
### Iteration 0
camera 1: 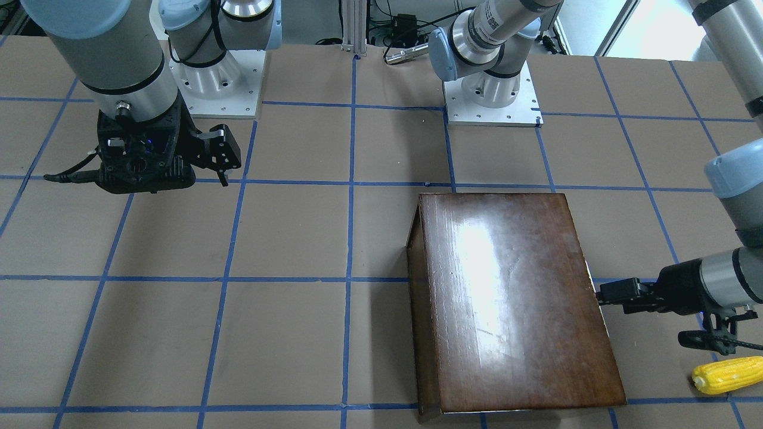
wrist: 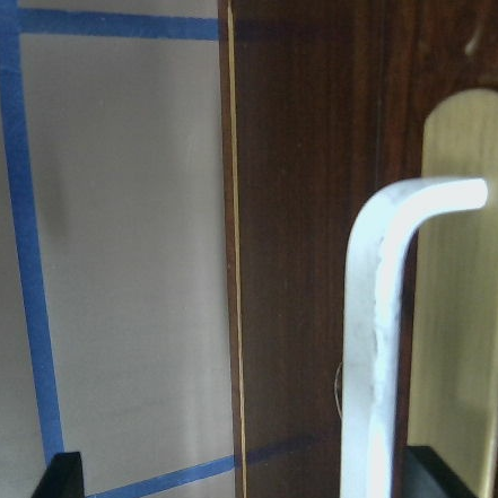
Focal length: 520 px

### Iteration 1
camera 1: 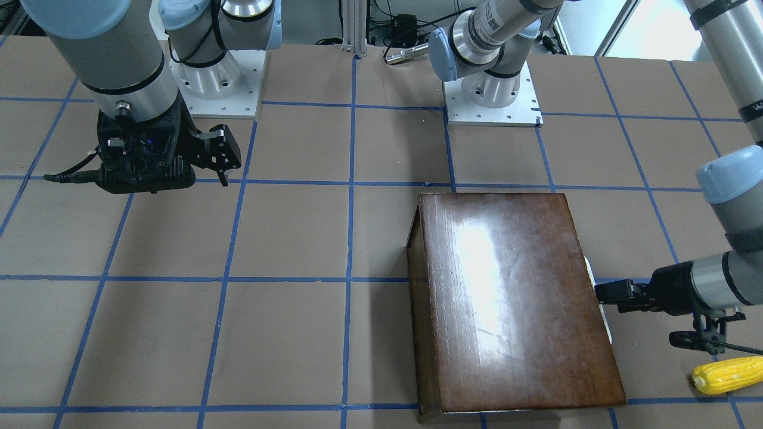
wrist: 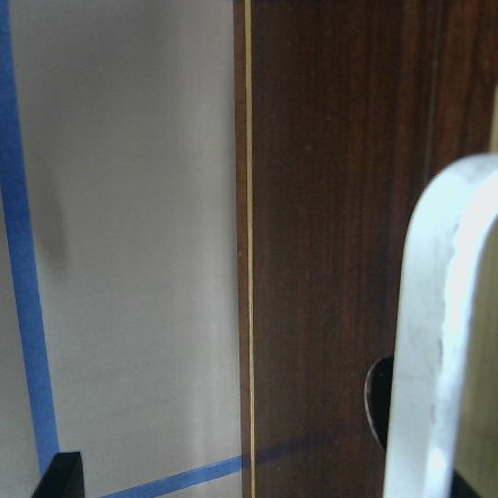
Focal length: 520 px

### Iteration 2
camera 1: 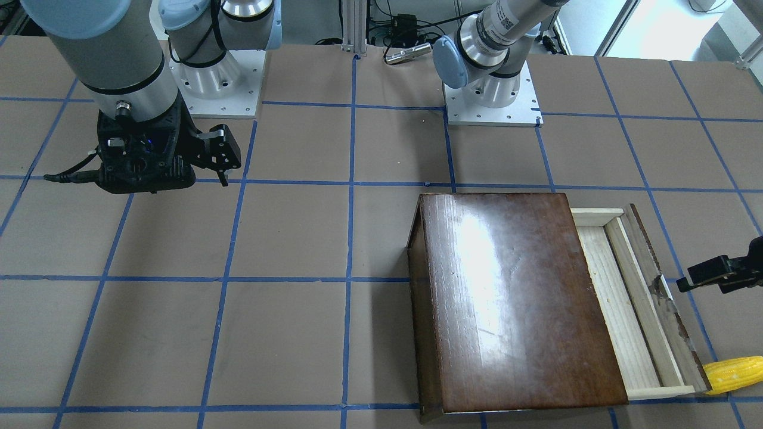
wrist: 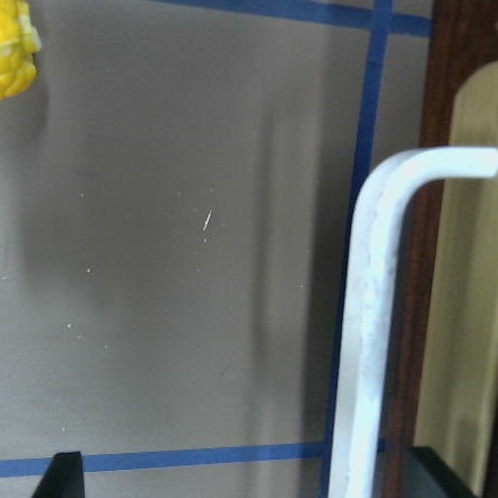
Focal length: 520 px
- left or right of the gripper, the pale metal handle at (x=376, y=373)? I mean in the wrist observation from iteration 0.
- Right
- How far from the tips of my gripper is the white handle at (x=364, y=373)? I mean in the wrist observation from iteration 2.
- About 0.049 m
